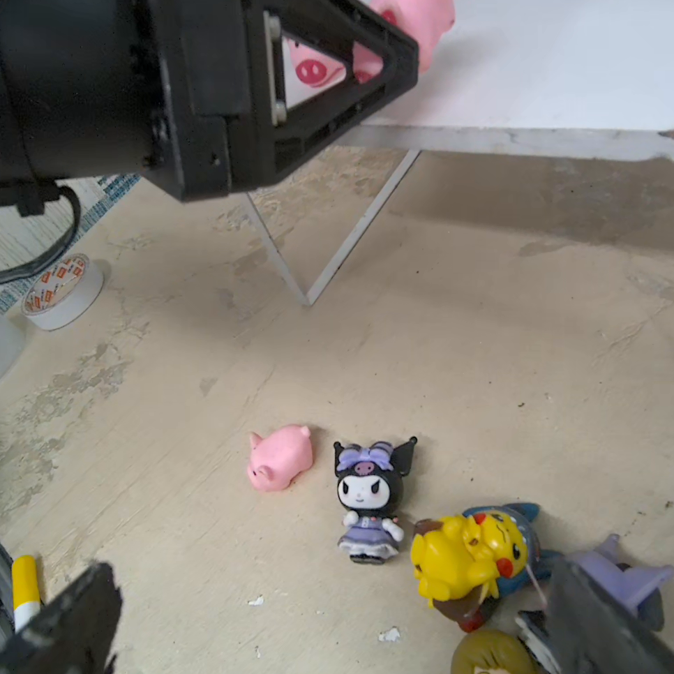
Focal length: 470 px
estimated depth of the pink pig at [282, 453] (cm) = 29.7
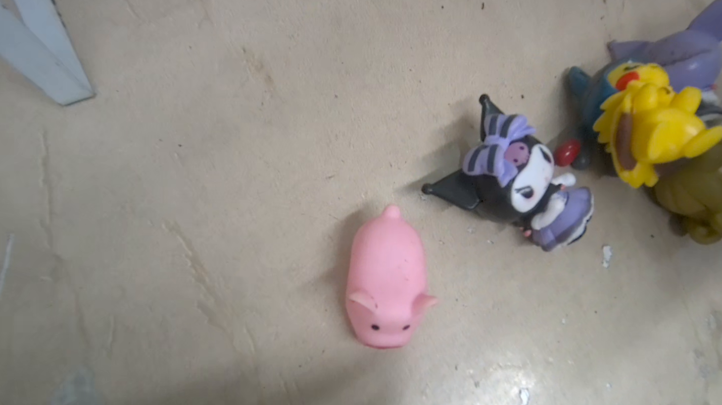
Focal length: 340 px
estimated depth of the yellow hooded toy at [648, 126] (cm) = 13.5
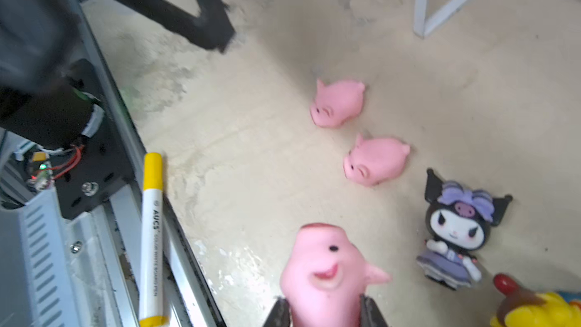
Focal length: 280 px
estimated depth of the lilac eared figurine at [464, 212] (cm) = 16.7
